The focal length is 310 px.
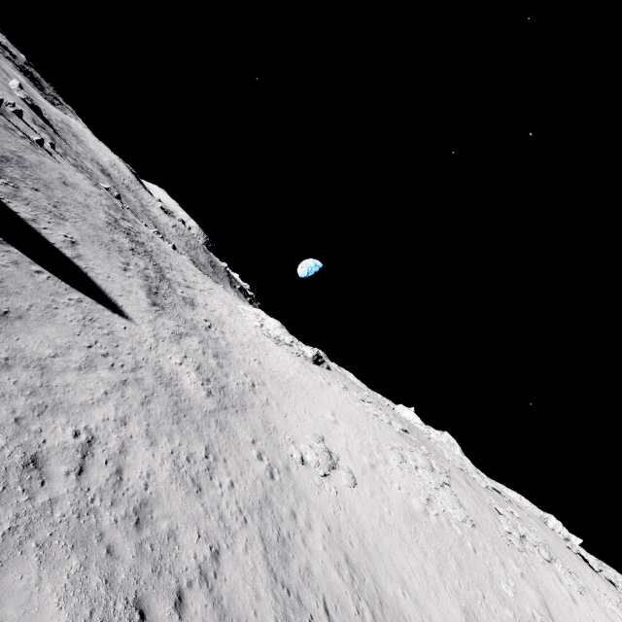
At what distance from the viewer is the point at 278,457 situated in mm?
17531

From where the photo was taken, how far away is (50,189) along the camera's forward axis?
918 inches

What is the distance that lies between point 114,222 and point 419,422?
46.9 meters

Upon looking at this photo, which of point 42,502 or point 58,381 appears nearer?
point 42,502

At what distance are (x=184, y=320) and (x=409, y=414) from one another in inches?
1451

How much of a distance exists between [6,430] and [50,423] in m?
1.18

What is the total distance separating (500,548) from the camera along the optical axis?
23656mm

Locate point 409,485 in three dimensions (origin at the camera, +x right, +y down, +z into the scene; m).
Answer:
(7.73, 13.67, 24.38)

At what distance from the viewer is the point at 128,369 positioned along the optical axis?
14.2 meters

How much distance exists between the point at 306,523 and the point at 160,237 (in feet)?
213

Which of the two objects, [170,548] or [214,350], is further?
[214,350]

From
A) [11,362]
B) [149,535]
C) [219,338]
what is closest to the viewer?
[149,535]

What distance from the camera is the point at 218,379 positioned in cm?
2056

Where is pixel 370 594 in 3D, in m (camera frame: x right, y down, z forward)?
(2.52, 11.96, 13.13)

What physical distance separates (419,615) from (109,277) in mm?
24877

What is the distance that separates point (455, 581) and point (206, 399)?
17561 mm

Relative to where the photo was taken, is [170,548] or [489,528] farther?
[489,528]

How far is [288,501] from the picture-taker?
14.7 m

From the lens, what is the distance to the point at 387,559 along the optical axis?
16.2 meters

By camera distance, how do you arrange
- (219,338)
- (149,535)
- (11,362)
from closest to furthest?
(149,535) < (11,362) < (219,338)

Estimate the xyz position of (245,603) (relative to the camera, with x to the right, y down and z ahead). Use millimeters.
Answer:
(-1806, 8041, 8562)

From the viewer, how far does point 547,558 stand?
2681 cm

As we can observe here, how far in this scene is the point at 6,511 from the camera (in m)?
6.21
